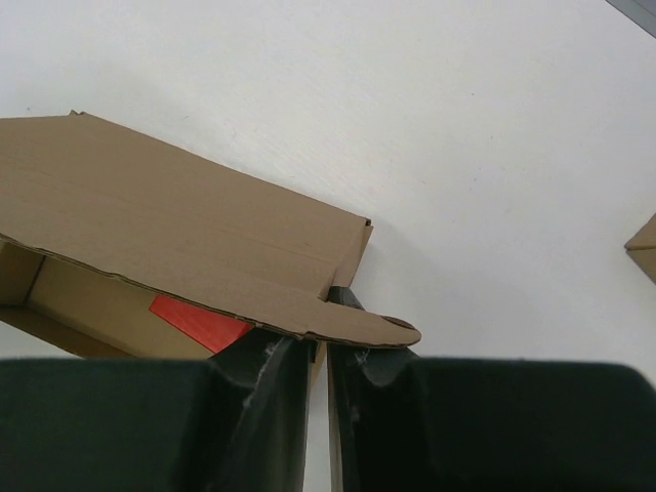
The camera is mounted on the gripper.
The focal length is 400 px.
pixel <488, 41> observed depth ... 30.9 centimetres
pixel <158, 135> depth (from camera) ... 28.4 centimetres
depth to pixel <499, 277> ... 28.5 centimetres
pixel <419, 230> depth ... 28.6 centimetres
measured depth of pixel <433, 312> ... 27.9 centimetres
